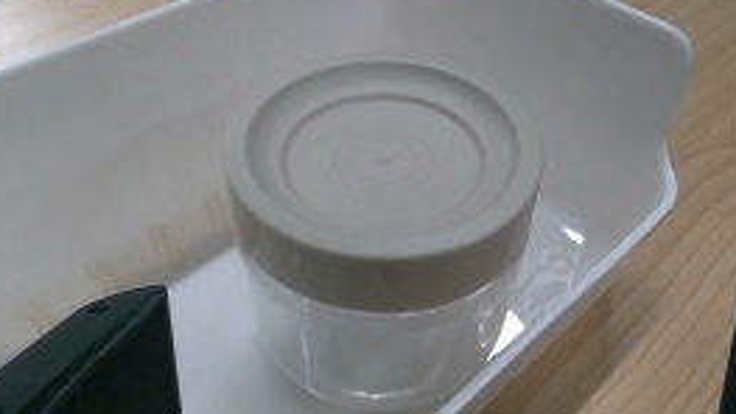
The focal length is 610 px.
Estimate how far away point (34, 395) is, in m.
0.063
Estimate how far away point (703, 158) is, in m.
0.292
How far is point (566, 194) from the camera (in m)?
0.249
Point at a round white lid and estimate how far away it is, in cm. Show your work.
Pixel: (381, 155)
Endpoints: (230, 184), (535, 184)
Span in the image = 535 - 230 = 305 px
Physical span ≈ 7.1 cm
Distance from the camera = focal length * physical span / span in the image = 610 * 7.1 / 305 = 14.2 cm
